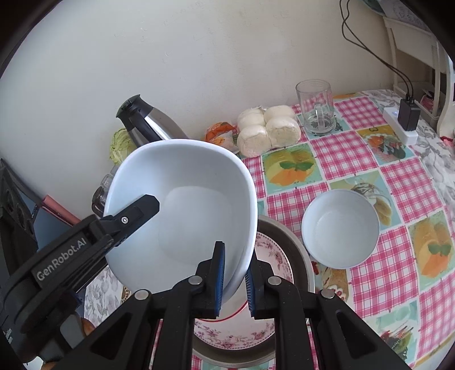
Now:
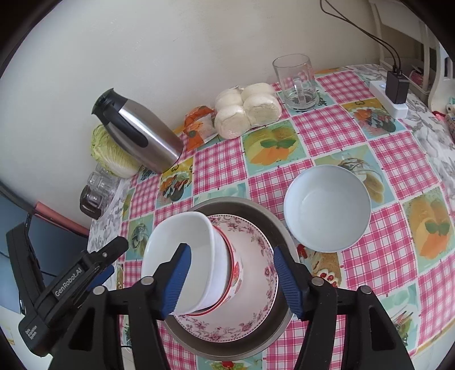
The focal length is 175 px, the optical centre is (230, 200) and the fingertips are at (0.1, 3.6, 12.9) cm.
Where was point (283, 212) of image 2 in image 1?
[301, 230]
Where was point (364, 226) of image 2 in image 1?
[373, 246]
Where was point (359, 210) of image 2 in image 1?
[368, 232]
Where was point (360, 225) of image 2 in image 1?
[369, 245]
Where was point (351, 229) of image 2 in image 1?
[360, 249]
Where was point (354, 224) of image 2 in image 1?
[364, 245]
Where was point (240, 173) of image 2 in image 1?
[259, 191]
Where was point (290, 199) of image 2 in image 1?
[307, 219]
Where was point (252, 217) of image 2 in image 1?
[270, 233]
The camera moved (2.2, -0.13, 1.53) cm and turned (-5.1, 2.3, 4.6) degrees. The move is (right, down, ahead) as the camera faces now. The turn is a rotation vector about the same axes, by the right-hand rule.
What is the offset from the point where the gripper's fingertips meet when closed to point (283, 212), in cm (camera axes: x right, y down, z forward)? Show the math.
In image 1: (301, 230)
Lens distortion: too large to triangulate
Depth by eye ≈ 20.9 cm
Right of the camera ≈ 6.6 cm
Down from the camera ≈ 1.4 cm
From the fingertips = (right, down, depth) - fingertips = (6.6, 1.4, 20.9) - (0.1, 3.6, 12.9) = (6.5, -2.2, 8.0) cm
If I closed now, would that point be between the fingertips? no
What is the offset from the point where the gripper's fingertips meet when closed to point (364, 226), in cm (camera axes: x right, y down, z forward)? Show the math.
In image 1: (373, 246)
Lens distortion: too large to triangulate
Depth by eye ≈ 15.7 cm
Right of the camera ≈ 15.5 cm
Down from the camera ≈ 2.9 cm
From the fingertips = (right, down, depth) - fingertips = (15.5, 2.9, 15.7) - (0.1, 3.6, 12.9) = (15.4, -0.7, 2.8) cm
If I closed now, would that point be between the fingertips? no
